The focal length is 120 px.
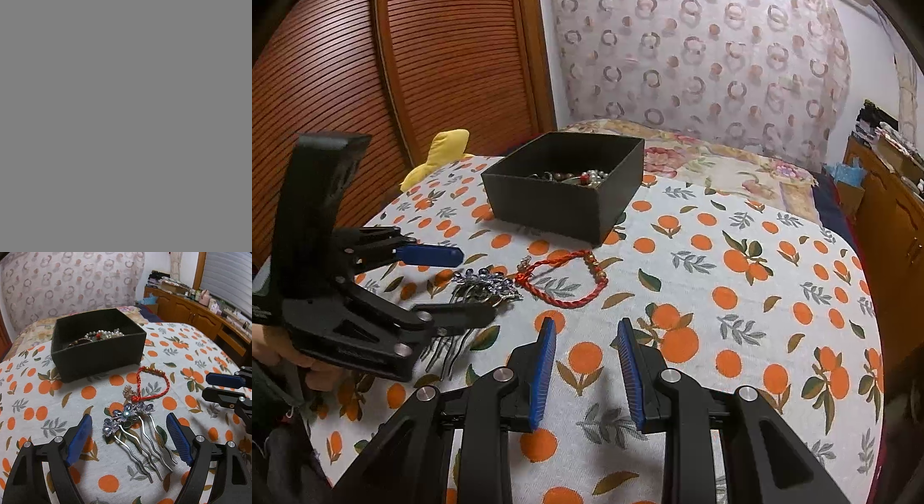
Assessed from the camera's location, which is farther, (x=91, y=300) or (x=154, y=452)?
(x=91, y=300)

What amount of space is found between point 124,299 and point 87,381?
2097 millimetres

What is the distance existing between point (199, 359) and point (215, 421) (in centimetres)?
14.2

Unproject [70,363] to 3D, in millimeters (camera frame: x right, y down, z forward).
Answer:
(-70, -19, 138)

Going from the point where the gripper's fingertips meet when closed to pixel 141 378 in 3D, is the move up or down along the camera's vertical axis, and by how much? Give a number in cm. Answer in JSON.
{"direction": "up", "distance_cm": 4.1}

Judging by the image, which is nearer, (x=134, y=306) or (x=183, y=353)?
(x=183, y=353)

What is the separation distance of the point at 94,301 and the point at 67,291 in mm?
494

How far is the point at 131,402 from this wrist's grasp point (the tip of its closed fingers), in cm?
2.2

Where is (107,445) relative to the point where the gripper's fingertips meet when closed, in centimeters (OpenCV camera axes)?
(-2.4, 3.0, -1.7)

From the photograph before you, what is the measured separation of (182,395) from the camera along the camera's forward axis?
0.160m

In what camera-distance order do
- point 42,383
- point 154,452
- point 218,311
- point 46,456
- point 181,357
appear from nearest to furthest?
point 46,456 → point 154,452 → point 42,383 → point 181,357 → point 218,311

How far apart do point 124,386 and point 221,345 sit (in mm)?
1502

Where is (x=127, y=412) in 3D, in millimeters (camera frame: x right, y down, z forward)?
(1, 38, 127)

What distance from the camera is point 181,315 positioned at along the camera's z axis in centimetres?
128.7

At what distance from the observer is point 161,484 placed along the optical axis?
8.3cm

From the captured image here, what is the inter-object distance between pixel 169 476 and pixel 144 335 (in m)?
0.178

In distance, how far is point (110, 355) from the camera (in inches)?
6.26

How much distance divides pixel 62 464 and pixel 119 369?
15.2 centimetres

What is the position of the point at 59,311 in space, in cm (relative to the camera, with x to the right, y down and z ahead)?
(-106.3, -107.0, 146.2)

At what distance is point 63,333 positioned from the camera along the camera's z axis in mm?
209

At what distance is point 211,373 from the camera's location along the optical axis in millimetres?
130

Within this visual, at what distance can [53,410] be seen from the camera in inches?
5.13

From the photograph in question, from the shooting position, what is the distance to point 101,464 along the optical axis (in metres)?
0.097

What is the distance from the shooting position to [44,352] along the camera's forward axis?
0.207 meters

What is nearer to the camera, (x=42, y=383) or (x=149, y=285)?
(x=42, y=383)

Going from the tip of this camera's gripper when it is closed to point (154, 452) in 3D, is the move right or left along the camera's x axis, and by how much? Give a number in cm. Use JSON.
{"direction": "right", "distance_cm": 2.8}

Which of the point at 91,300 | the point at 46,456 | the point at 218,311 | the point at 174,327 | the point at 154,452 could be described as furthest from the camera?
the point at 91,300
